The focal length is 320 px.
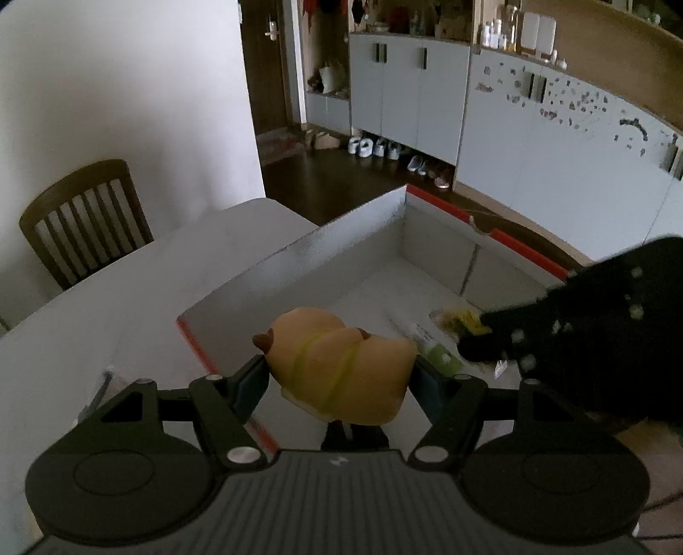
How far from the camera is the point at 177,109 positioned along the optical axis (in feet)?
2.871

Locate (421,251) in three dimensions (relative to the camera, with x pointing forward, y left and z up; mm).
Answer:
(384, -102, 39)

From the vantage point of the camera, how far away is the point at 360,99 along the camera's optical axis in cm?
213.7

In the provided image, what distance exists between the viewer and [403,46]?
1.593 metres

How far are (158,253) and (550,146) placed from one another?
173.4cm

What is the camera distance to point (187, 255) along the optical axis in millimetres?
441

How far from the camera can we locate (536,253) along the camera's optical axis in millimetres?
262

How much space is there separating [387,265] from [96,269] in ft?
3.575

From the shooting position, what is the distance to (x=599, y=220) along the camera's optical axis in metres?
1.232

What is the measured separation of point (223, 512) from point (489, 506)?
47mm

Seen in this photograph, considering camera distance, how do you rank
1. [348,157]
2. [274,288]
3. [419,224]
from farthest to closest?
[348,157]
[419,224]
[274,288]

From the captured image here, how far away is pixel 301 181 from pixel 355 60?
1.028 meters

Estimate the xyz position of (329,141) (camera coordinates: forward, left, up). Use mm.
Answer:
(2476, 73, 1188)

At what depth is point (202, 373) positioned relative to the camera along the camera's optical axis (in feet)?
1.004

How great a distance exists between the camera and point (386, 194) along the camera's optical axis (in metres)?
0.328

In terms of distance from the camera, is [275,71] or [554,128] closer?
[554,128]

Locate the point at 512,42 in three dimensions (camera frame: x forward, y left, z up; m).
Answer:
(1.222, -0.999, 1.386)

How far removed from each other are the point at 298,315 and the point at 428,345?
202mm

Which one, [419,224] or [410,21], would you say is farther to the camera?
[410,21]

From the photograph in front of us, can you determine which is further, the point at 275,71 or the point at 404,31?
the point at 275,71

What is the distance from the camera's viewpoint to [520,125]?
133.8 centimetres

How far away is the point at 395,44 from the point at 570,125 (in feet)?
3.971

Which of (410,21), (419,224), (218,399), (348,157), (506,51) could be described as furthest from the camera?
(348,157)
